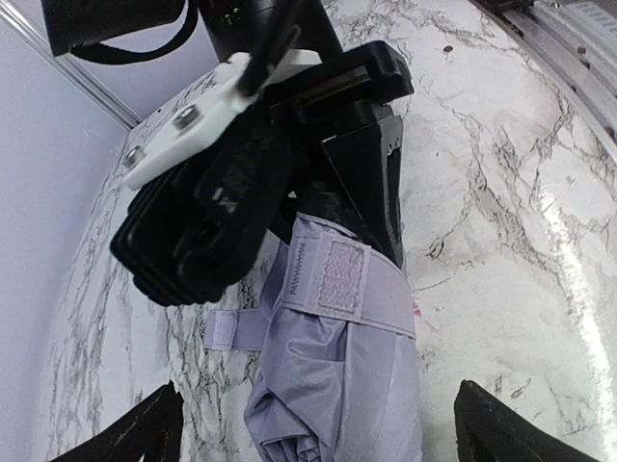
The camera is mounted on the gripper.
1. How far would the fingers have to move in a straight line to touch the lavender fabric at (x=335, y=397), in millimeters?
9
